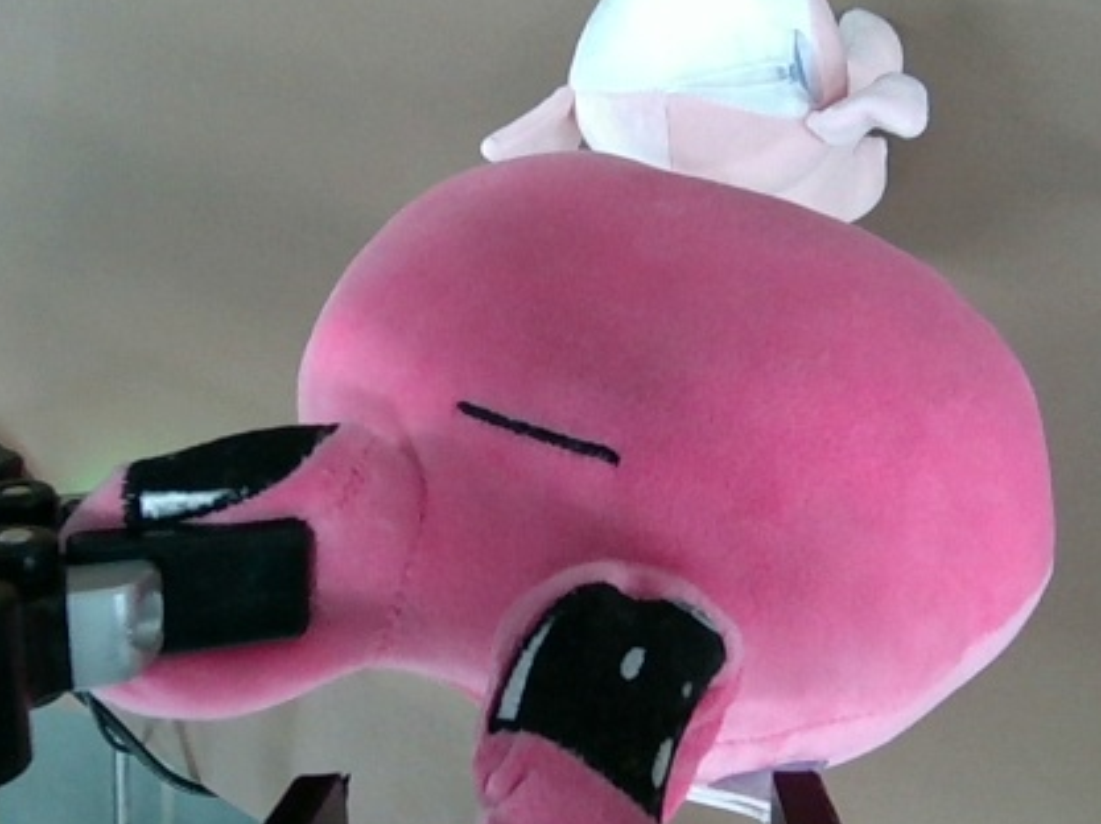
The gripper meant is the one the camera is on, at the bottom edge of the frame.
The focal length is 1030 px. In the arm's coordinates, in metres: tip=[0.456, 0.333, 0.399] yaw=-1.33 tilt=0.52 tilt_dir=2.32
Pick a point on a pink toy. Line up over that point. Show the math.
Pink toy: pixel (661, 468)
Where the gripper would land: (557, 811)
Offset right in the image ≈ -0.006 m, after correcting for the viewing angle (in raw pixels, the point is right of the landing spot)
Offset up in the image ≈ 0.039 m
Image right, in the arm's axes = (cos(yaw), sin(yaw)) = (cos(-1.33), sin(-1.33)) = (0.238, -0.971)
Image up, in the arm's axes = (-sin(yaw), cos(yaw)) = (0.971, 0.238)
Move = offset right * image right + offset up * image up = -0.006 * (0.238, -0.971) + 0.039 * (0.971, 0.238) = (0.036, 0.015) m
Target = tip + move = (0.456, 0.333) + (0.036, 0.015) = (0.492, 0.348) m
Distance to move = sqrt(0.036^2 + 0.015^2) = 0.039 m
Lined up before the move (within 0.02 m)? 0.039 >= 0.02, so no
